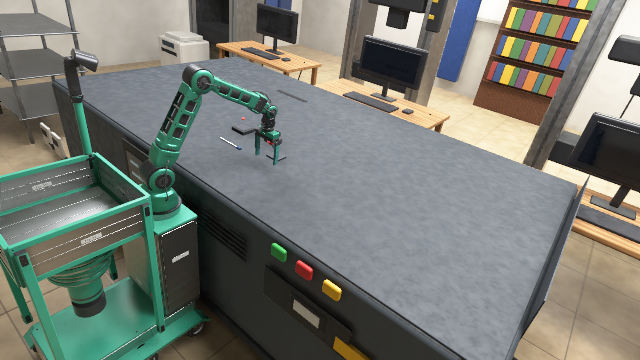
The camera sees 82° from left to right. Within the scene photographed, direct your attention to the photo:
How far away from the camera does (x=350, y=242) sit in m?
1.553

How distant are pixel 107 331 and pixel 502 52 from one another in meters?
6.199

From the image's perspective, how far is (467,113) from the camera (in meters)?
5.977

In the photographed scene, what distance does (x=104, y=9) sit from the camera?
214.15 inches

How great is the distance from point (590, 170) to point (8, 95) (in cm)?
515.5

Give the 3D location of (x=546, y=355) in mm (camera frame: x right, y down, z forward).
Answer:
(1365, 1058, 2214)

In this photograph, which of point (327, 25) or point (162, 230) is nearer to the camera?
point (162, 230)

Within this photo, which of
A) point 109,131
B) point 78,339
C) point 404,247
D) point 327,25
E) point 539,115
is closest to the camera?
point 404,247

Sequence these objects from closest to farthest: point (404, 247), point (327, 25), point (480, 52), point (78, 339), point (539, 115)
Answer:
point (404, 247)
point (78, 339)
point (539, 115)
point (480, 52)
point (327, 25)

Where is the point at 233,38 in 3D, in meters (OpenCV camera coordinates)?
(-1.222, -2.000, 5.192)

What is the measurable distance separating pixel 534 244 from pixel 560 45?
4.962 metres

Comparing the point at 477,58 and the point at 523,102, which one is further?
the point at 477,58

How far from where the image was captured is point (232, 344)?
202.4 cm

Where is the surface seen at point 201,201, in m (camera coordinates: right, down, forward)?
(-0.597, 0.108, 1.850)

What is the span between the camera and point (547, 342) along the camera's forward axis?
229.7 cm

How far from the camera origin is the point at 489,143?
4.990 metres

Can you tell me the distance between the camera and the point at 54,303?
2.104 m

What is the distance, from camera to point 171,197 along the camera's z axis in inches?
64.38

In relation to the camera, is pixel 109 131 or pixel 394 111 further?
pixel 394 111

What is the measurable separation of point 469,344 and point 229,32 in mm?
5108

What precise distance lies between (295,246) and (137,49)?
5902 millimetres

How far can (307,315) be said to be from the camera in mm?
1517

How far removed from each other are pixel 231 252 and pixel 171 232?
0.319 meters
